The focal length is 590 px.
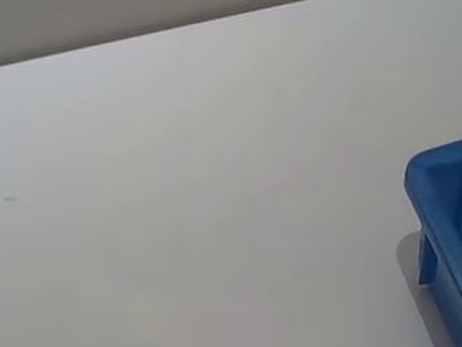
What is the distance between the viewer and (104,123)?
0.41 metres

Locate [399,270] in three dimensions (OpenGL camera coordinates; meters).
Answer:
(0.088, -0.051, -0.300)

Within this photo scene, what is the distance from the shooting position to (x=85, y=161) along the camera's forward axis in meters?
0.40

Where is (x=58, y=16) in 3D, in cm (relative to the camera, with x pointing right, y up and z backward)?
(-12.9, 11.6, -47.4)

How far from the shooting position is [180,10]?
0.48 m

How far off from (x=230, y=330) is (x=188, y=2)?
0.28m

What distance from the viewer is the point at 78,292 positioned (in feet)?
1.08

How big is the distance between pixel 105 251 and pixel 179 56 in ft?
0.56

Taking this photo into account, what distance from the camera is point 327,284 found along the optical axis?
30.3 cm

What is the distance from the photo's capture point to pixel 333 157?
0.36 metres

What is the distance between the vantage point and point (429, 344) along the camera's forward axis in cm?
27.1

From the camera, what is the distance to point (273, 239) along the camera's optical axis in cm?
32.9

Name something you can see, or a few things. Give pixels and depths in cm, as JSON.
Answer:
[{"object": "box", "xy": [443, 181], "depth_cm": 25.8}]

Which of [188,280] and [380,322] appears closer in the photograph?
[380,322]

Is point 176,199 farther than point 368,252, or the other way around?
point 176,199

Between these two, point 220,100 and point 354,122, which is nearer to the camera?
point 354,122

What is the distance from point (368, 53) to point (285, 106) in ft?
0.24

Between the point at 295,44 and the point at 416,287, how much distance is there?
0.21 m
